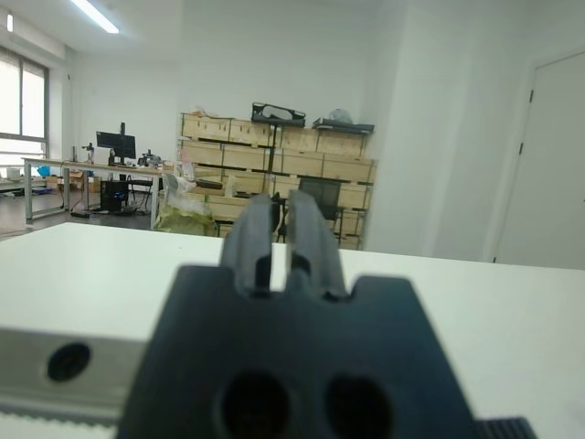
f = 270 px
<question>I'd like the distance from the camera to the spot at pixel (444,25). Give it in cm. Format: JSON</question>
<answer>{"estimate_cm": 209.5}</answer>
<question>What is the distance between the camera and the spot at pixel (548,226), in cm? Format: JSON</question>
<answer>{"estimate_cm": 180.2}</answer>
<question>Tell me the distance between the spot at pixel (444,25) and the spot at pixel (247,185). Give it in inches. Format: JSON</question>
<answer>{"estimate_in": 83.2}</answer>
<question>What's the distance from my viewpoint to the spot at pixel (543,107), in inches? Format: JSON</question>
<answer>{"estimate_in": 75.4}</answer>
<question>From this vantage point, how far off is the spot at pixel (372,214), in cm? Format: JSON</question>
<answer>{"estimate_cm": 246.1}</answer>
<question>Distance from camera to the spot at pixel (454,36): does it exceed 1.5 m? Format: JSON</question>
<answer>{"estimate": true}</answer>
